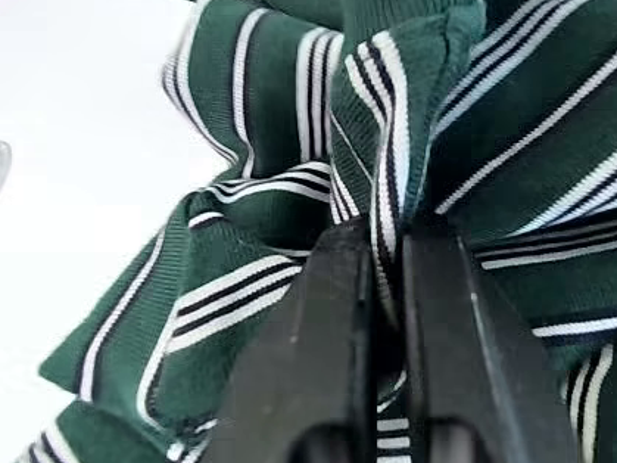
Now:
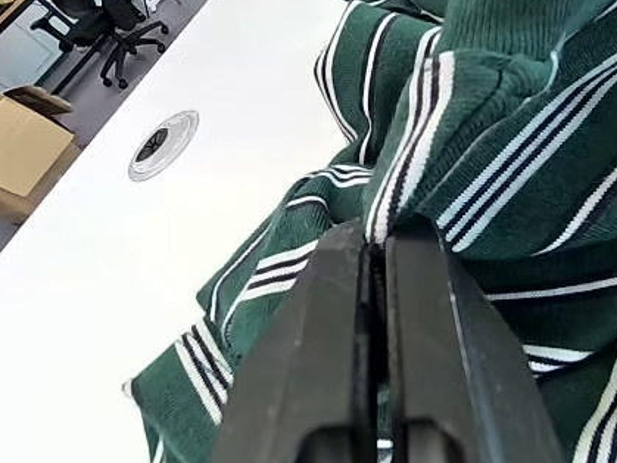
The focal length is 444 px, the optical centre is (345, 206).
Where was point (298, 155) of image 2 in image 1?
[148, 197]
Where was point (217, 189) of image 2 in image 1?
[48, 249]
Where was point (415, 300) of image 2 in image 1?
on the gripper
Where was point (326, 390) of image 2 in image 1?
on the gripper
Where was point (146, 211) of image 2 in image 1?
out of view
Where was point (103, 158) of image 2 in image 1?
out of view
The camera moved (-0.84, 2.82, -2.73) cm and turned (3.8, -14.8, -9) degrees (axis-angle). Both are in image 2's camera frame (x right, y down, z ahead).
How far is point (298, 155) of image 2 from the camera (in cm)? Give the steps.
Same point in image 1: (148, 197)
Lens distortion: small
Without the rotation = (148, 197) rotated by (-3.8, 14.8, 9) degrees = (275, 206)
Disparity in y = 206 - 155 = 51 px
Pixels from centre = 206 - 206 = 0 px
Depth = (focal length × move down - pixels from centre × move ahead) / disparity = (444 × 2.82 - 0 × (-2.73)) / 51 = (1252.08 - 0) / 51 = 1252.08 / 51 = 24.6 cm
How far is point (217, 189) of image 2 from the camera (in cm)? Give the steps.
Same point in image 1: (48, 249)
Lens distortion: small
Without the rotation = (48, 249) rotated by (-3.8, 14.8, 9) degrees = (186, 239)
Disparity in y = 239 - 189 = 50 px
Pixels from centre = 239 - 206 = 33 px
Depth = (focal length × move down - pixels from centre × move ahead) / disparity = (444 × 2.82 - 33 × (-2.73)) / 50 = (1252.08 - (-90.09)) / 50 = 1342.17 / 50 = 26.8 cm
